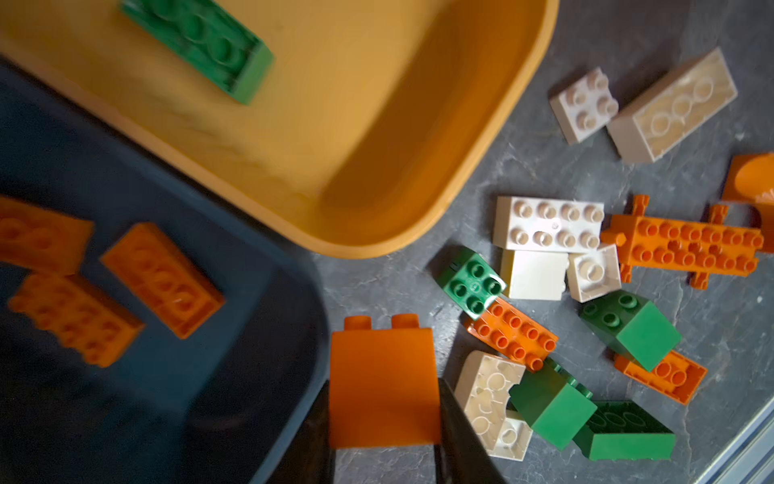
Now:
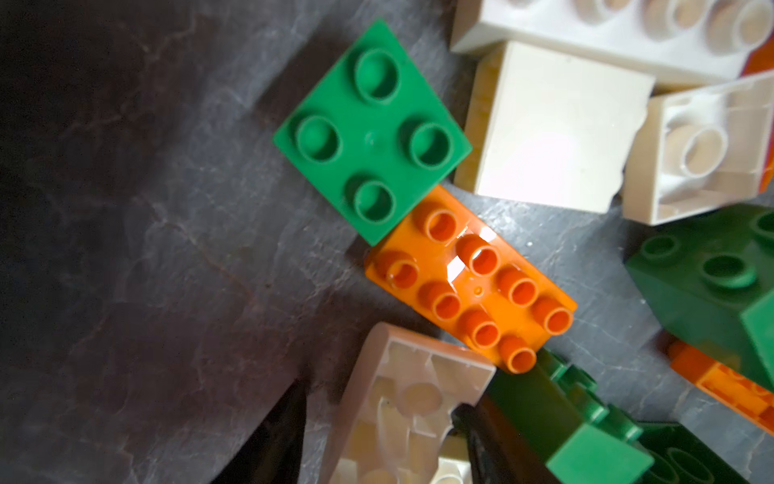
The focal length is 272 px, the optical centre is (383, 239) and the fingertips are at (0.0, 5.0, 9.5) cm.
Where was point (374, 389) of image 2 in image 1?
[476, 380]
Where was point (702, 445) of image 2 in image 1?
[643, 410]
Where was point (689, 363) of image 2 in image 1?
[620, 363]
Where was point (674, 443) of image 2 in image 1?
[627, 410]
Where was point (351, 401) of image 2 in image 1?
[465, 388]
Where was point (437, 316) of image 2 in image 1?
[498, 346]
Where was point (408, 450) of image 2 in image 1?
[492, 407]
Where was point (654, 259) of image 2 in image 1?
[589, 314]
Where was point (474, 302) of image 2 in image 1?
[512, 339]
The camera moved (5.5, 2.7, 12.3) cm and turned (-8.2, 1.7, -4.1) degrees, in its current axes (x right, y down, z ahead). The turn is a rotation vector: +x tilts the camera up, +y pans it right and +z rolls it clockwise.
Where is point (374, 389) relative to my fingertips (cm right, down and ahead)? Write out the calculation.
In image 1: (476, 380)
Lens distortion: small
With the camera's turn undone = (476, 380) rotated by (8.2, -1.7, 4.1) degrees = (453, 338)
Disparity in x = 453 - 374 = 79 px
Pixels from centre = 453 - 383 = 70 px
Depth = (focal length * move right - pixels from centre * move ahead) / disparity = (272 * 5.5 - 70 * 12.3) / 79 = (1496 - 861) / 79 = 635 / 79 = 8.0 cm
Right of the camera ~ -0.3 cm
Down from the camera ~ 4.2 cm
Offset = (right, down, depth) - fingertips = (-0.3, 4.2, 8.0) - (0.0, 5.0, 9.5) = (-0.3, -0.8, -1.5) cm
Would the fingertips close on that exact spot? maybe
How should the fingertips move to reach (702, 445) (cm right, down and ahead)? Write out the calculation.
In image 1: (643, 410)
Lens distortion: small
With the camera's turn undone = (643, 410) rotated by (8.2, -1.7, 4.1) degrees = (599, 372)
Disparity in x = 599 - 702 = -103 px
Pixels from centre = 599 - 383 = 216 px
Depth = (focal length * move right - pixels from centre * move ahead) / disparity = (272 * 5.5 - 216 * 12.3) / (-103) = (1496 - 2656.8) / (-103) = -1160.8 / (-103) = 11.3 cm
Right of the camera ~ 13.3 cm
Down from the camera ~ 8.0 cm
Offset = (right, down, depth) - fingertips = (13.3, 8.0, 11.3) - (0.0, 5.0, 9.5) = (13.3, 3.0, 1.8) cm
Would the fingertips close on that exact spot? no
